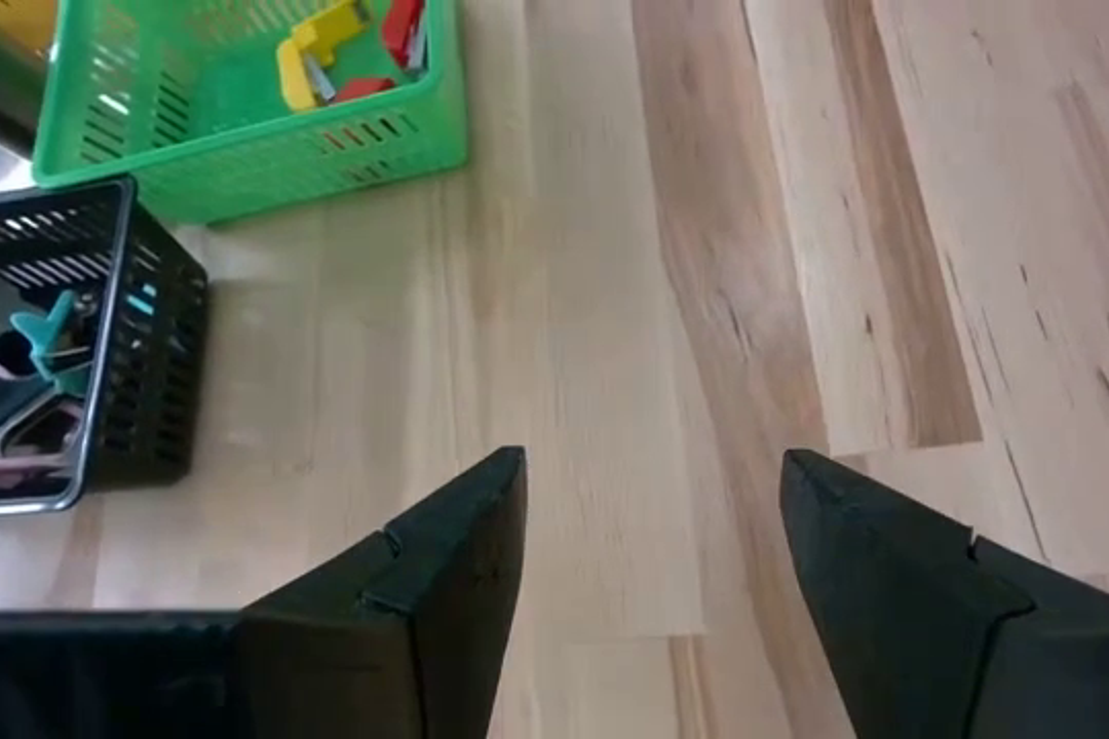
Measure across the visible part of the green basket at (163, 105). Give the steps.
True span ≈ 15.6 cm
Edge pixels: (44, 111), (465, 111)
Apparent span = 465 - 44 = 421 px
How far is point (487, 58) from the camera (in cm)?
28.4
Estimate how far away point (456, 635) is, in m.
0.069
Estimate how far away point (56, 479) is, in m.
0.242
